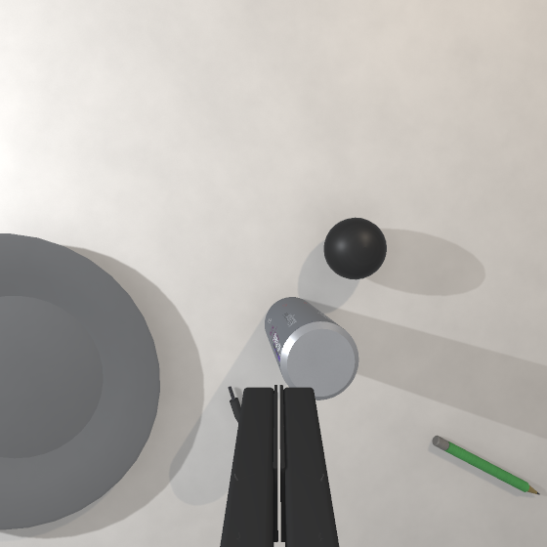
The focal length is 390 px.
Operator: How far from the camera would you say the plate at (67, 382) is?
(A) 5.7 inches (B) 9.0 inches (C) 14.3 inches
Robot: C
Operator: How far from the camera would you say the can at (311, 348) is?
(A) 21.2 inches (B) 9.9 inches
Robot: B
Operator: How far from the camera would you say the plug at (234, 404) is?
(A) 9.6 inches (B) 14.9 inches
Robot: B
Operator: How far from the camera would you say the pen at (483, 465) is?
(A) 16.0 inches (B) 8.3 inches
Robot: A
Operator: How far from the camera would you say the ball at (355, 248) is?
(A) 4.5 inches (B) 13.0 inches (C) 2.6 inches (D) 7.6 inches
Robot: B
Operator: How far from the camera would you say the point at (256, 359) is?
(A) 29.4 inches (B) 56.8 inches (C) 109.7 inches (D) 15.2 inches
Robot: D
